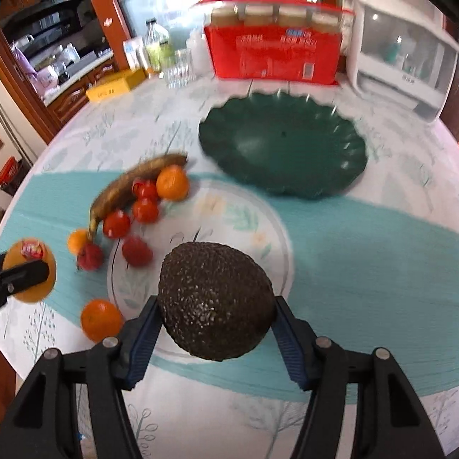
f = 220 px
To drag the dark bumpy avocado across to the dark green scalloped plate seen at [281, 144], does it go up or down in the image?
Up.
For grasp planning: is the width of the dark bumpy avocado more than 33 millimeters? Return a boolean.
True
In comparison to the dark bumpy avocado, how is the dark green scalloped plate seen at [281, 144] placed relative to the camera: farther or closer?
Farther.
